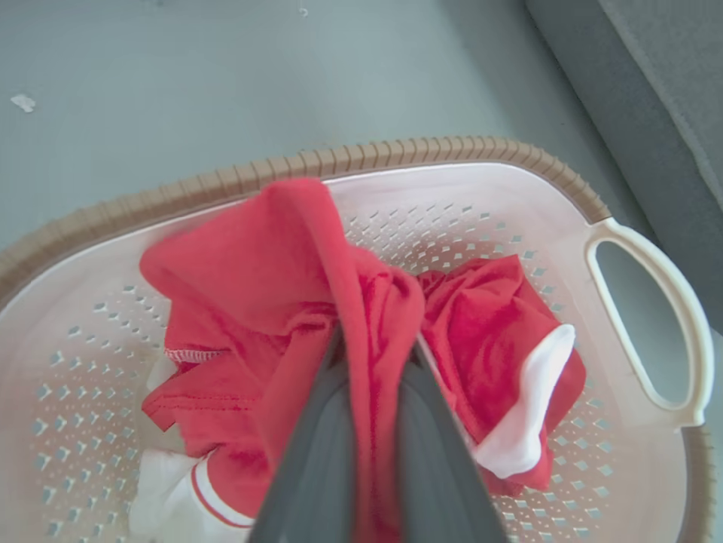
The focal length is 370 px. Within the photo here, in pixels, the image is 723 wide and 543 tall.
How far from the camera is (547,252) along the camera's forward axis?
0.628 feet

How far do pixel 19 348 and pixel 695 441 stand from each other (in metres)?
0.296

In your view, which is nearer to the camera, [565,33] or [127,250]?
[127,250]

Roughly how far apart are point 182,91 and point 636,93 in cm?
39.9

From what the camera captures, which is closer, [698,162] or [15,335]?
[15,335]

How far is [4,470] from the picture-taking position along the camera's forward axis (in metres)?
0.154

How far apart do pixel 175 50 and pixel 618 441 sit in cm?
44.7

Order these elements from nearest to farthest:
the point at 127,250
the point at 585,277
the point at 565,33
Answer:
the point at 127,250, the point at 585,277, the point at 565,33

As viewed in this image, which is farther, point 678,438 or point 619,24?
point 619,24

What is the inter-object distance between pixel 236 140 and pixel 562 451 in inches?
13.01

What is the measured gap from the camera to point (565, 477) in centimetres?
20.8

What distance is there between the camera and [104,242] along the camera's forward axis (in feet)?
0.453

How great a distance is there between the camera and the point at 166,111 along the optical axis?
31.3 cm

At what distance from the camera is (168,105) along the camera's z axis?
315mm

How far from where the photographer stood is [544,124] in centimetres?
36.0

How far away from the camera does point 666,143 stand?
11.62 inches

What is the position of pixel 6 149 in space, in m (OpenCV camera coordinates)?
(-0.260, -0.089, 0.267)

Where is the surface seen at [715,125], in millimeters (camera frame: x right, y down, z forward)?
(280, -115, 262)

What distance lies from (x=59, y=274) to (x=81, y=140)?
20.8 cm

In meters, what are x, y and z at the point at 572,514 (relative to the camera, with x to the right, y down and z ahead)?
(0.117, 0.135, 0.196)

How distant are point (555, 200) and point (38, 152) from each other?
0.354 metres

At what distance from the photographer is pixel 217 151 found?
31.5 cm

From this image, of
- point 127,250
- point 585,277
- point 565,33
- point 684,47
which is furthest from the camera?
point 565,33
